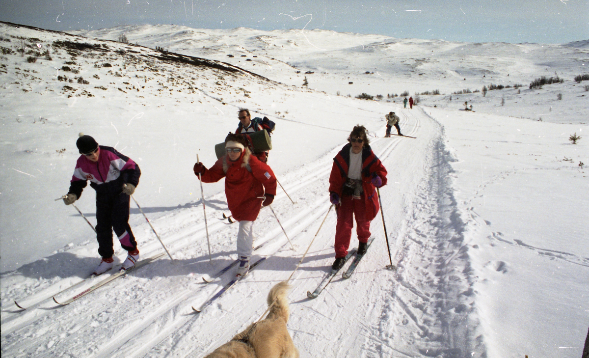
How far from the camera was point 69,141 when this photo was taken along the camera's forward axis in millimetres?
8172

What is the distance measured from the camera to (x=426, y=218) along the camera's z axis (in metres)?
5.13

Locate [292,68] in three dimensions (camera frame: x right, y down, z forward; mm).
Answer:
(-490, -24593, 60719)

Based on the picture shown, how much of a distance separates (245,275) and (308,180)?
4144 millimetres

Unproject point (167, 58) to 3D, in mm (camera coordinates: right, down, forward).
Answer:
(-12364, -11718, 26688)

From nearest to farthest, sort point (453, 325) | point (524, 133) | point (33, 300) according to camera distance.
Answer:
point (453, 325) → point (33, 300) → point (524, 133)

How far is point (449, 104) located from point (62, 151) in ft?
113

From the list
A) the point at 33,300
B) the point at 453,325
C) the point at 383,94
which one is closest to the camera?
the point at 453,325

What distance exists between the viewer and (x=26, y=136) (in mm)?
7918

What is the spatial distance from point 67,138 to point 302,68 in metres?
65.6

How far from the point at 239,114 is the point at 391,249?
3.86 meters

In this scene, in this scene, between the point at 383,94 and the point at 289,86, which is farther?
the point at 383,94

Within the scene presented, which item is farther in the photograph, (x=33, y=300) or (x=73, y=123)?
(x=73, y=123)

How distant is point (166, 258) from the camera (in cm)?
418

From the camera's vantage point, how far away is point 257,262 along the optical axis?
160 inches

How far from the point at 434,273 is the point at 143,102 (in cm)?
1404

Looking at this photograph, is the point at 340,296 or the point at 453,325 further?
the point at 340,296

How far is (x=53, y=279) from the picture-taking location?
11.7 feet

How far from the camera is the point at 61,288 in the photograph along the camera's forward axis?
3.48m

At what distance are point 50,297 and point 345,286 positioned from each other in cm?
362

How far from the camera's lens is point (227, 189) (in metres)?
3.82

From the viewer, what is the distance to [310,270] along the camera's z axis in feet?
12.8

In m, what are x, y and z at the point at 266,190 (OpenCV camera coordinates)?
(-0.39, 0.16, 3.76)
